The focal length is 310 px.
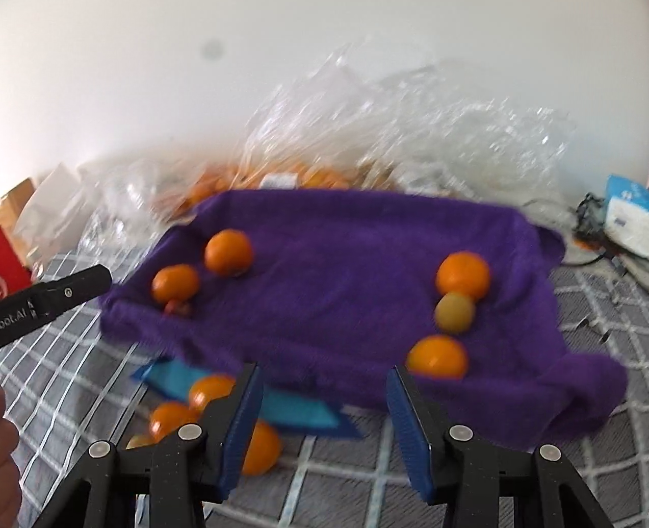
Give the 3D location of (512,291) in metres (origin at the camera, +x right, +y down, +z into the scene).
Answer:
(0.136, 0.017, 0.199)

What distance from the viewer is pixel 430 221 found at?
0.294 meters

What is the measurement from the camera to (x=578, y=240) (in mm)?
280

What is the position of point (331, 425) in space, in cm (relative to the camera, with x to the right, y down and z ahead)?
(0.4, 9.1, 16.2)

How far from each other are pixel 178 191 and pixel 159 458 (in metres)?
0.375

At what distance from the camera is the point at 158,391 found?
18.8cm

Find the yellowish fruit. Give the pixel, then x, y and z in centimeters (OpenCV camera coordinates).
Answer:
[454, 312], at (8.3, 3.0, 18.7)

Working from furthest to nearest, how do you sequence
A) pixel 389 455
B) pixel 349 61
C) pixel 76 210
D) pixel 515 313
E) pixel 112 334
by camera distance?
pixel 76 210
pixel 349 61
pixel 112 334
pixel 515 313
pixel 389 455

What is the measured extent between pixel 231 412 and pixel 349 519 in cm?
10.0

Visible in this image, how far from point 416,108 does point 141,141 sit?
1.610 ft

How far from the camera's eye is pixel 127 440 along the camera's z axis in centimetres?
15.4

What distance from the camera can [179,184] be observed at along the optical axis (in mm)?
377

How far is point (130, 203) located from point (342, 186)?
28.5 cm

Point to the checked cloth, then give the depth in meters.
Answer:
(342, 496), 0.126 meters

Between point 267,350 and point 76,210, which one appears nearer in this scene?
point 267,350

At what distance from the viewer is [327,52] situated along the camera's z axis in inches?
14.46

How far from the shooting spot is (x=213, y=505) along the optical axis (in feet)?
0.404

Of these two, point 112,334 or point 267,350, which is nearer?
point 267,350

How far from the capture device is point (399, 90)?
0.357 metres
